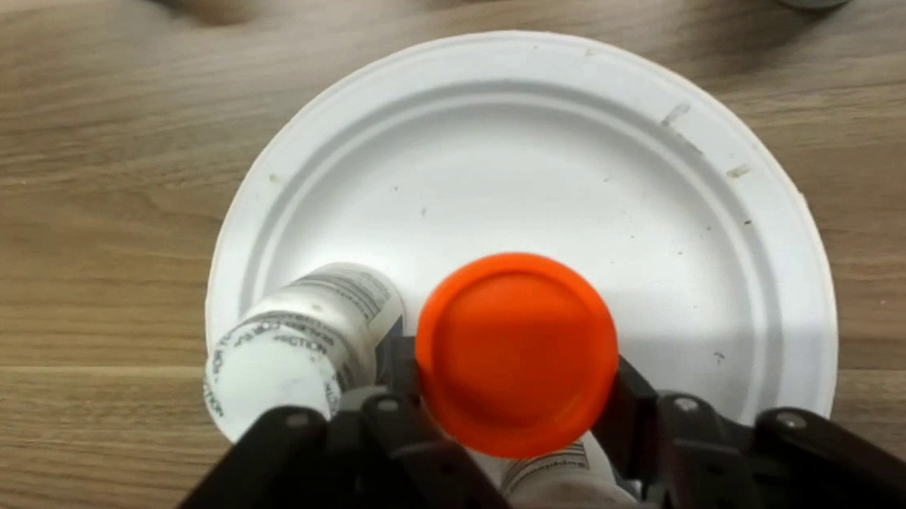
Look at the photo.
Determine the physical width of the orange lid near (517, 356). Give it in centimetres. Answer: About 4.9 cm across.
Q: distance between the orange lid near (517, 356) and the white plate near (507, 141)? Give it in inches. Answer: Best guess: 3.7 in.
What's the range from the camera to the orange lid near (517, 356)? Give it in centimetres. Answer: Roughly 14.7 cm from the viewpoint.
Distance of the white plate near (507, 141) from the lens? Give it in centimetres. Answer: Somewhere near 20.9 cm.
